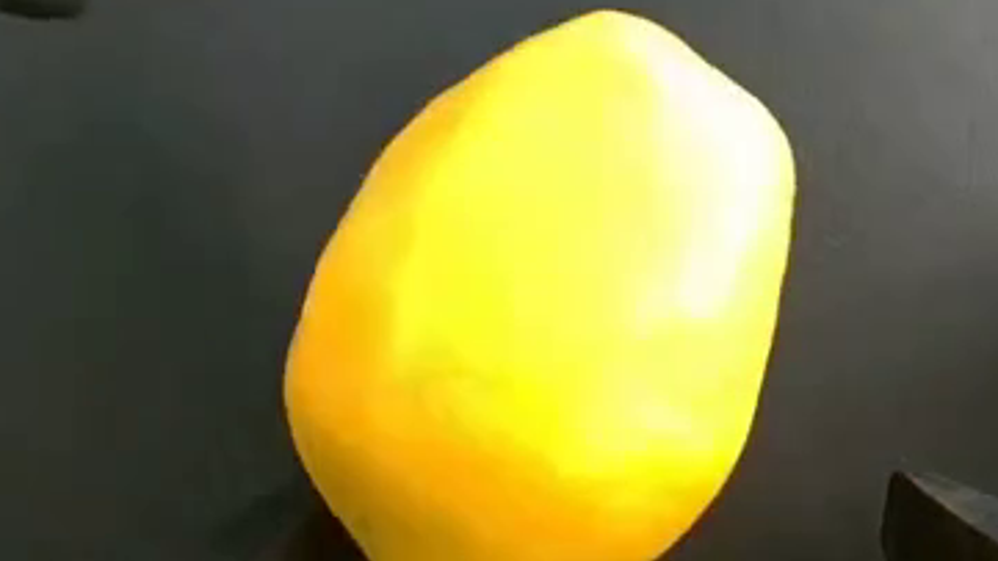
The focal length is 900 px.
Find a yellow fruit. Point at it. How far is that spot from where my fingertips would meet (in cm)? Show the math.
Where the fingertips would meet: pixel (644, 528), depth ≈ 10.9 cm
Yellow fruit: pixel (537, 330), depth ≈ 7.8 cm
Forward = object depth - fingertip depth = 7.8 - 10.9 = -3.1 cm
Right of the fingertips ≈ -1.2 cm
Down from the fingertips ≈ -2.3 cm
Total distance = √(forward² + right² + down²) = √((-3.1)² + (-1.2)² + (-2.3)²) = 4.0 cm
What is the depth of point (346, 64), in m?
0.155
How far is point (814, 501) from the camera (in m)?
0.130
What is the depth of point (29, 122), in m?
0.145
